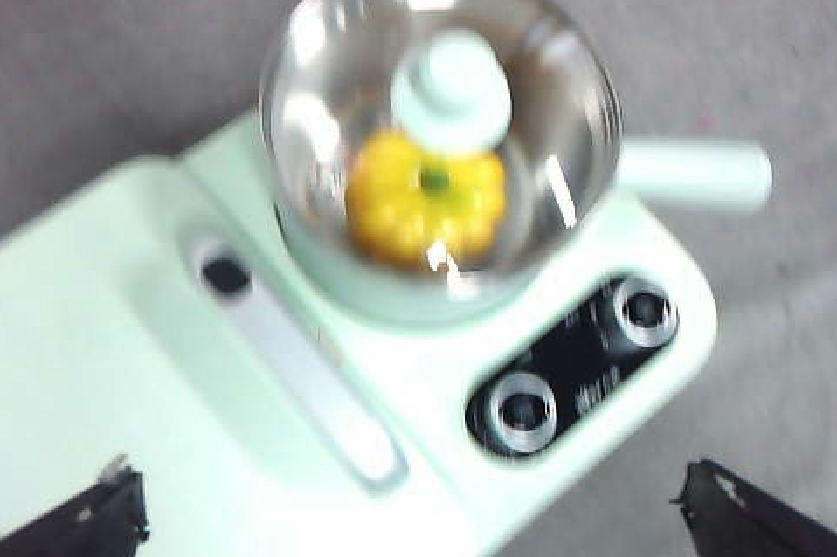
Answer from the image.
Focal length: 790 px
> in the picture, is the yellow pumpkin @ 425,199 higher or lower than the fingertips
The yellow pumpkin @ 425,199 is higher in the picture.
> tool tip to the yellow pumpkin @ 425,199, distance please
Something like 22.9 cm.
